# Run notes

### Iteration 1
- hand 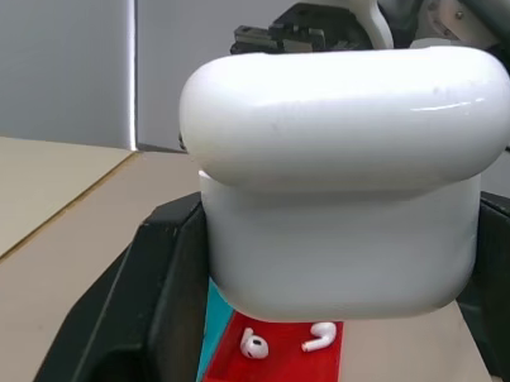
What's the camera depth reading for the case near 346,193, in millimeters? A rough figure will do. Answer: about 82mm
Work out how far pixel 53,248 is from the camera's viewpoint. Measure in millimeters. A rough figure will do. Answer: about 440mm

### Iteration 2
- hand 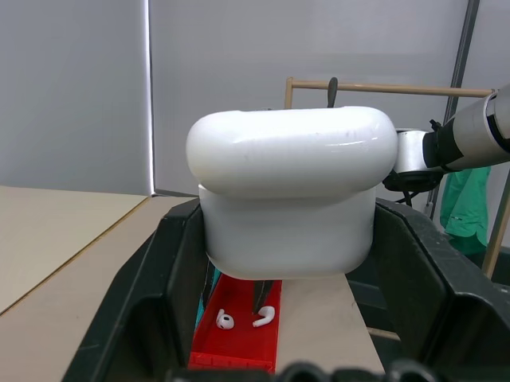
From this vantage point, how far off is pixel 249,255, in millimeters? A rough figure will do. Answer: about 90mm
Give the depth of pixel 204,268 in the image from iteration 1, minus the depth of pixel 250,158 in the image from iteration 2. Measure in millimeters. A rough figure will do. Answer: 22mm
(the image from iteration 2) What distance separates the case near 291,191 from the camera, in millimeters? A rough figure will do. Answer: about 78mm
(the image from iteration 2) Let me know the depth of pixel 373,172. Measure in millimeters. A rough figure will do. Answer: about 73mm
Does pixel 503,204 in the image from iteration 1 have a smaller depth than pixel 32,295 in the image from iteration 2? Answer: yes
